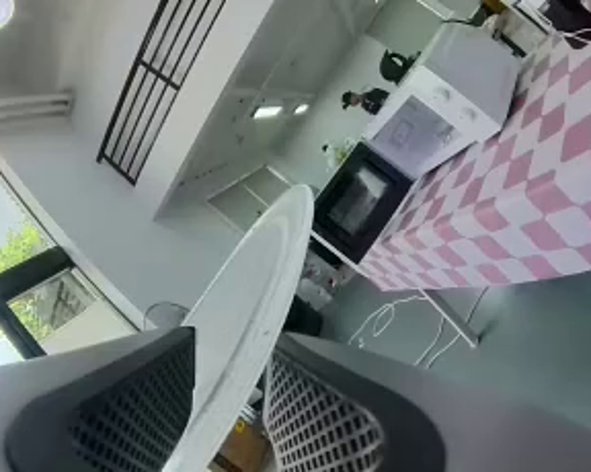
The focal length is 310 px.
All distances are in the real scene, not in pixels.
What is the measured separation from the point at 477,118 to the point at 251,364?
79.5cm

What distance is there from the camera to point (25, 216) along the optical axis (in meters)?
3.251

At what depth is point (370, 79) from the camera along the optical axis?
16.033ft

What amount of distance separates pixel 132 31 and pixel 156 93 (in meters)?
0.859

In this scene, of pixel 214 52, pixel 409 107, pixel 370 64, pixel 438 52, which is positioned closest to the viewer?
pixel 438 52

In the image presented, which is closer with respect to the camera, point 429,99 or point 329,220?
point 429,99

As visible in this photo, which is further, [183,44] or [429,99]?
[183,44]

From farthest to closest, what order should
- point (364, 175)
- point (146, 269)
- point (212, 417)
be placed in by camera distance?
point (146, 269) → point (364, 175) → point (212, 417)

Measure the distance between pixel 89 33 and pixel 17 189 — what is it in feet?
7.878

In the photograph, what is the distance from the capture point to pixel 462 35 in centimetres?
68.8

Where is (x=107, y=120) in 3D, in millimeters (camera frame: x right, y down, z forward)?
(-2731, -1676, 3774)

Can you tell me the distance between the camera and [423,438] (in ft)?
0.204

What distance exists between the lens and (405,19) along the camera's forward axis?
14.234 ft

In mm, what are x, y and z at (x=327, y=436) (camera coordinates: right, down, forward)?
(10, 56, 81)

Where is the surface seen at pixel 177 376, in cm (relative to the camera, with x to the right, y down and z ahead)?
(-3.9, 4.9, 9.8)

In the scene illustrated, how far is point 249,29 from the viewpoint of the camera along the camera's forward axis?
2.679 metres

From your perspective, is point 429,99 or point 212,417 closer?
point 212,417

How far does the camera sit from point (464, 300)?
1.600 meters

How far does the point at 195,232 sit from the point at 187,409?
14.916 ft

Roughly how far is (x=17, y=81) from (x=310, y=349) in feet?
18.504

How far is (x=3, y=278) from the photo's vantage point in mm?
2481

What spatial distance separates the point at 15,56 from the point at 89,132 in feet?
5.391

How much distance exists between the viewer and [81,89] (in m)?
3.510
